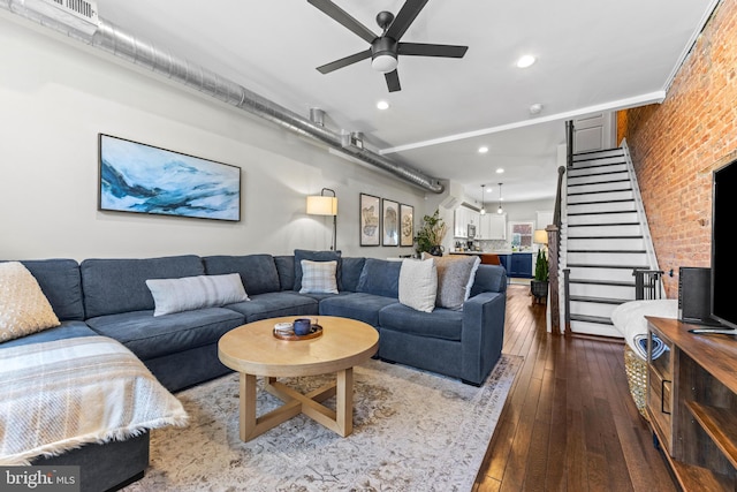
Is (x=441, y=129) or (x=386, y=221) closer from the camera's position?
(x=441, y=129)

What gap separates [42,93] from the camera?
91.2 inches

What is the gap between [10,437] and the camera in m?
1.03

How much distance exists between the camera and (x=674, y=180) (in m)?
3.14

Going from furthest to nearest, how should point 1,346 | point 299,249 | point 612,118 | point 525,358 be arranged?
point 612,118 → point 299,249 → point 525,358 → point 1,346

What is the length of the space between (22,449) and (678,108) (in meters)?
4.95

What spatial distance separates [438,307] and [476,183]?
6193 mm

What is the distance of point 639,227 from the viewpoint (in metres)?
4.17

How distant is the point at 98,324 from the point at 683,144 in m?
4.97

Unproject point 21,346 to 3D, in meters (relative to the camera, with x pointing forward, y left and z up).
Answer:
(1.51, 1.67, -0.48)

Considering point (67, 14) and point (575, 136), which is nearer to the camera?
point (67, 14)

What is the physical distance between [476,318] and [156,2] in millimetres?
3140

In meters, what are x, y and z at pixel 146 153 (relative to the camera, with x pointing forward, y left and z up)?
(2.83, 1.99, 0.83)

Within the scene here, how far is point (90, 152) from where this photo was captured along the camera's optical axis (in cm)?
254

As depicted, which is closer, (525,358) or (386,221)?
(525,358)

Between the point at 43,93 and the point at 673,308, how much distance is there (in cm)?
455

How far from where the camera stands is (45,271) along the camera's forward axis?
2105mm

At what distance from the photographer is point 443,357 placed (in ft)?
7.82

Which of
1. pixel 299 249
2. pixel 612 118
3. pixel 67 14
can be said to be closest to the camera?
pixel 67 14

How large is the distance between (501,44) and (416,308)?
7.50 ft

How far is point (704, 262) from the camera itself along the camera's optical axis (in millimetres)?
2467

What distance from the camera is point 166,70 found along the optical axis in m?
2.47

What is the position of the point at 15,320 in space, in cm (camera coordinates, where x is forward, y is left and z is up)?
(170, 190, -40)
